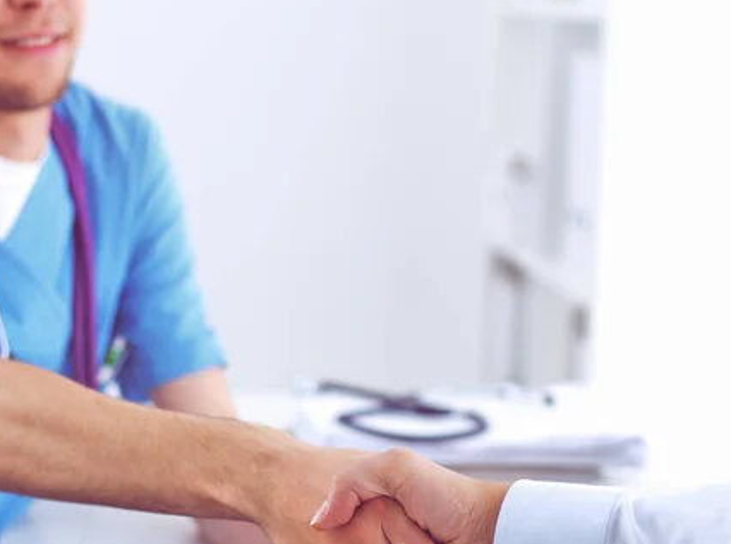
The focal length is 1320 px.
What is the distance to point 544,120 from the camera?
8.06 ft

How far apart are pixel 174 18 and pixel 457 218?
842mm

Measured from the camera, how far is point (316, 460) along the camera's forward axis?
1104mm

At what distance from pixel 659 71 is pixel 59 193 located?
0.76 metres

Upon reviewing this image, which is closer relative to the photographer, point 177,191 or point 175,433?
point 175,433

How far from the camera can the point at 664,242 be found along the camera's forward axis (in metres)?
1.67

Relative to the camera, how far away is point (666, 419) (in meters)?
1.66

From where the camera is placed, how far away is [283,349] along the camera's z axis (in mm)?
3348

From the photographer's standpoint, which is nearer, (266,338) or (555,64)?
(555,64)

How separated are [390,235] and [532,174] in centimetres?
74

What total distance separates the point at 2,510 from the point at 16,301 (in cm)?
21

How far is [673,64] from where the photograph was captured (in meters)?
1.62

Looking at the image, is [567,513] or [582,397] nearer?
[567,513]

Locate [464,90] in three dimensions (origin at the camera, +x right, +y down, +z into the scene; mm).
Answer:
(238, -439, 3172)

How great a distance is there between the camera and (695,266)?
5.25ft

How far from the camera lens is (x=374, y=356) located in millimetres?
3394

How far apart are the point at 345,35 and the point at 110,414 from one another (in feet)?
7.34

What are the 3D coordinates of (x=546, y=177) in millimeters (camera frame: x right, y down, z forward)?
(333, -173, 2419)

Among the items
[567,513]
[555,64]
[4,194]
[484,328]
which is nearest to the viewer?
[567,513]

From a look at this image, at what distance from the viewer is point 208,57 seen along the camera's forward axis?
319 centimetres

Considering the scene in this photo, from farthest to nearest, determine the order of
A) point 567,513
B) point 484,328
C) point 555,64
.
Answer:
1. point 484,328
2. point 555,64
3. point 567,513

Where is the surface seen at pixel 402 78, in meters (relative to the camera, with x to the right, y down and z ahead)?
(0.09, -0.48, 3.25)

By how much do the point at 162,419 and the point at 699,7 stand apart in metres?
0.85
